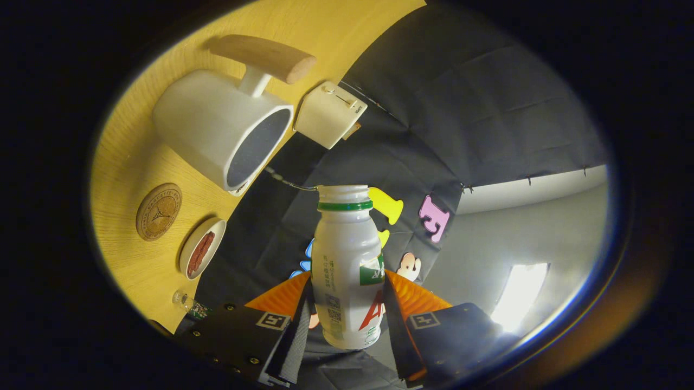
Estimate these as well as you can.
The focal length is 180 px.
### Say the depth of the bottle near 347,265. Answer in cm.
It's roughly 9.8 cm from the lens.

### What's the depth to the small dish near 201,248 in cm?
About 27.6 cm.

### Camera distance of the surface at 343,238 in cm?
Looks like 10.1 cm.

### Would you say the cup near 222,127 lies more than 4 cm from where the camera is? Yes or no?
yes

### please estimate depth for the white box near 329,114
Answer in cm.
38.3 cm.

